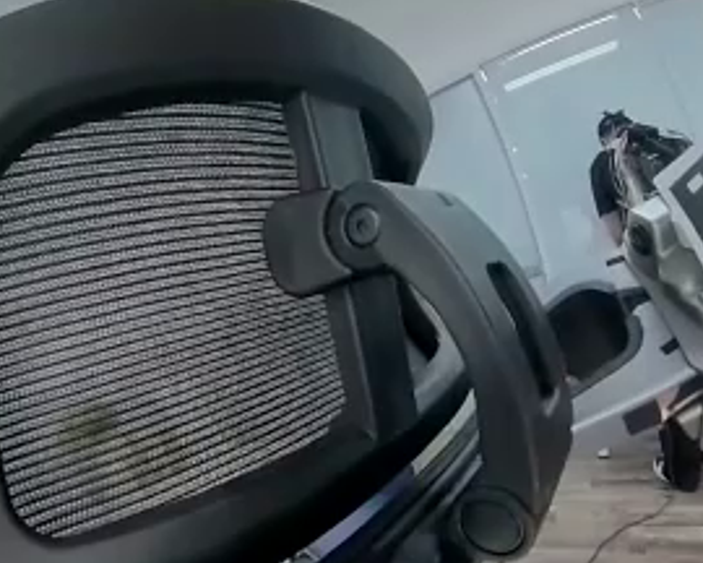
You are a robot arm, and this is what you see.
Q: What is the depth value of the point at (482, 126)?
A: 8.1ft
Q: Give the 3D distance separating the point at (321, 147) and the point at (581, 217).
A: 8.5ft
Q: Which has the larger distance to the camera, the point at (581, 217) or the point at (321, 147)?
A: the point at (581, 217)
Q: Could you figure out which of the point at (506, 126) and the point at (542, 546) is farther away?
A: the point at (506, 126)
